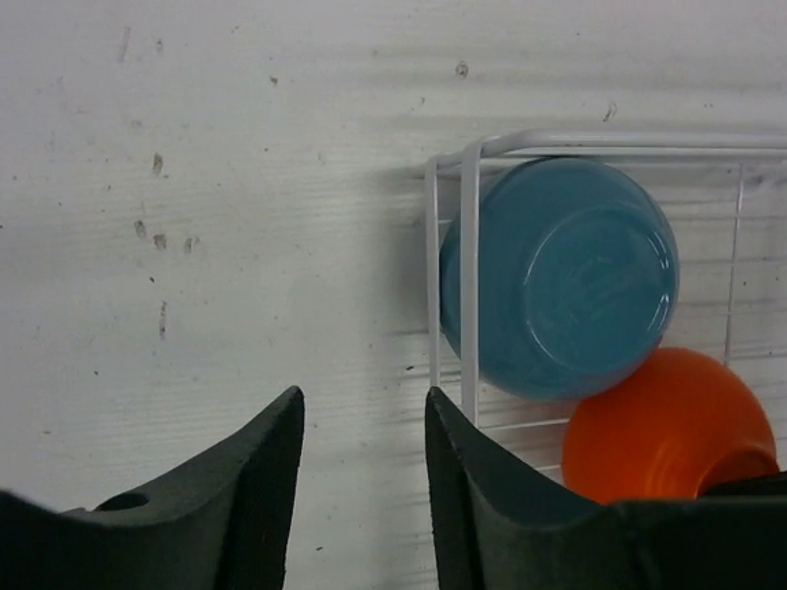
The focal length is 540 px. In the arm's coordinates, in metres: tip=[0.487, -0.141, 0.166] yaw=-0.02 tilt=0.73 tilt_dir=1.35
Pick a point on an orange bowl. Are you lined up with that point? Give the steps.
Orange bowl: pixel (680, 429)
Where the gripper would land if lowered vertically: (320, 343)
Offset right in the image ≈ 0.155 m
Offset up in the image ≈ -0.028 m
Image right, in the arm's axes = (cos(yaw), sin(yaw)) = (cos(-0.02), sin(-0.02)) = (1.000, -0.020)
Image up, in the arm's axes = (-sin(yaw), cos(yaw)) = (0.020, 1.000)
Move = offset right · image right + offset up · image up = 0.155 · (1.000, -0.020) + (-0.028) · (0.020, 1.000) = (0.154, -0.031) m
Goal = tip + move = (0.487, -0.141) + (0.154, -0.031) = (0.641, -0.172) m
Distance to move = √(0.154² + (-0.031)²) = 0.157 m
Lined up (within 0.02 m)? 0.157 ≥ 0.02, so no
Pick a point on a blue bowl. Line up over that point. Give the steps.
Blue bowl: pixel (577, 246)
Where the gripper would land if lowered vertically: (320, 343)
Offset right in the image ≈ 0.098 m
Offset up in the image ≈ 0.052 m
Image right, in the arm's axes = (cos(yaw), sin(yaw)) = (cos(-0.02), sin(-0.02)) = (1.000, -0.020)
Image up, in the arm's axes = (-sin(yaw), cos(yaw)) = (0.020, 1.000)
Move = offset right · image right + offset up · image up = 0.098 · (1.000, -0.020) + 0.052 · (0.020, 1.000) = (0.099, 0.050) m
Goal = tip + move = (0.487, -0.141) + (0.099, 0.050) = (0.586, -0.091) m
Distance to move = √(0.099² + 0.050²) = 0.111 m
Lined up before the move (within 0.02 m)? 0.111 ≥ 0.02, so no
